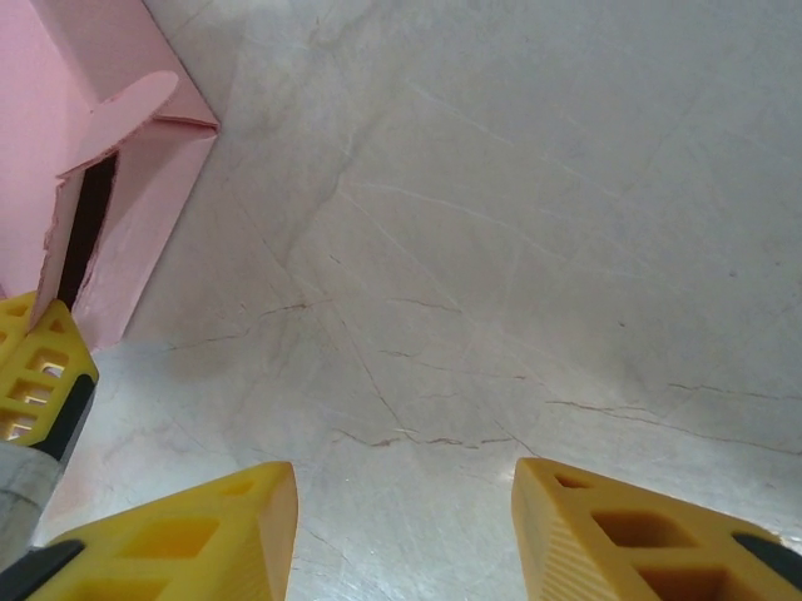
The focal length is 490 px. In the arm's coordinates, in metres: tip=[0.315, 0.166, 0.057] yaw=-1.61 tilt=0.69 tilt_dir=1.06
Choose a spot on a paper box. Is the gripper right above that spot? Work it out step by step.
Paper box: pixel (109, 128)
Spot straight below the gripper: (506, 410)
Offset right in the image ~ -0.112 m
Offset up in the image ~ 0.079 m
Image right, in the arm's axes = (cos(yaw), sin(yaw)) = (cos(-1.61), sin(-1.61)) = (-0.039, -0.999)
Image up, in the arm's axes = (-sin(yaw), cos(yaw)) = (0.999, -0.039)
Move = offset right * image right + offset up * image up = -0.112 * (-0.039, -0.999) + 0.079 * (0.999, -0.039) = (0.083, 0.109) m
Goal = tip + move = (0.315, 0.166) + (0.083, 0.109) = (0.398, 0.275) m
Length of the move = sqrt(0.083**2 + 0.109**2) = 0.137 m
Lined up (within 0.02 m)? 0.137 >= 0.02, so no
